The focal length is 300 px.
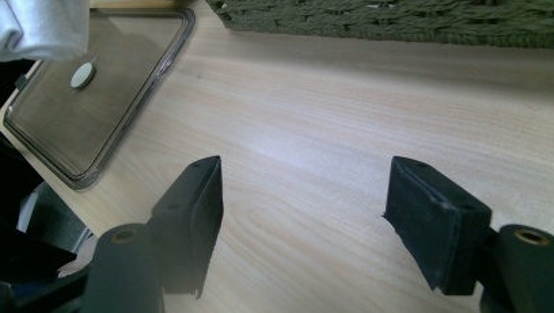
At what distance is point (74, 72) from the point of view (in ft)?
1.240

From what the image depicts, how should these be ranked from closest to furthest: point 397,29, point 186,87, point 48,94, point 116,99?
point 397,29
point 186,87
point 116,99
point 48,94

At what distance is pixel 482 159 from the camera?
12.4cm

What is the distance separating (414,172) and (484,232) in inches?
0.98

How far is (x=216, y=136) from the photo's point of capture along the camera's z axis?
208 mm

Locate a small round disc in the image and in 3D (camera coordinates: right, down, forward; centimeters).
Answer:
[83, 76], at (-22.8, -9.4, 34.7)

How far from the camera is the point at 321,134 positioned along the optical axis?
0.550 ft

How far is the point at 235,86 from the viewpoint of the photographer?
22.0 cm

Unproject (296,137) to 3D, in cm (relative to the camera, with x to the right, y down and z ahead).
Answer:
(1.2, -1.1, 17.5)

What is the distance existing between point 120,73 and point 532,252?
1.156 ft

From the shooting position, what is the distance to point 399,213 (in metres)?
0.095

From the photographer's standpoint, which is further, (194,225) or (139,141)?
(139,141)

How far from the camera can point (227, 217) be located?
17.5 centimetres

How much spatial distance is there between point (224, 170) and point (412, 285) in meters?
0.123

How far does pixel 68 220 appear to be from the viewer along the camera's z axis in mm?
1337

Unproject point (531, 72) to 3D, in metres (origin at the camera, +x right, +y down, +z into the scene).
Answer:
(0.113, -0.037, 0.129)

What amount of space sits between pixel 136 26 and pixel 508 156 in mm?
375

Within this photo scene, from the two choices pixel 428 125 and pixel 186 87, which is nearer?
pixel 428 125
